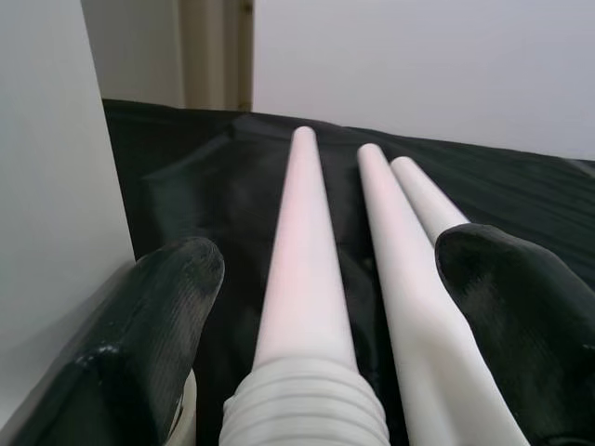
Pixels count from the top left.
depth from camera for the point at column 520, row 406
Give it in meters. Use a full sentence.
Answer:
The point at column 520, row 406 is at a depth of 0.069 meters.
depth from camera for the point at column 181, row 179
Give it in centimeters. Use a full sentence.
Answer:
The point at column 181, row 179 is at a depth of 32.9 centimeters.
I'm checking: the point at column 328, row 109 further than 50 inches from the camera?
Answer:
No
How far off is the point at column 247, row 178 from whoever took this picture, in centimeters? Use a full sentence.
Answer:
In camera coordinates, the point at column 247, row 178 has a depth of 35.2 centimeters.
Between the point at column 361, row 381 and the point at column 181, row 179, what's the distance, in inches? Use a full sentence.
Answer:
The real-world distance between the point at column 361, row 381 and the point at column 181, row 179 is approximately 10.4 inches.
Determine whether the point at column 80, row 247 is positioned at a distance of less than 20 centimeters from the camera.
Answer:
Yes
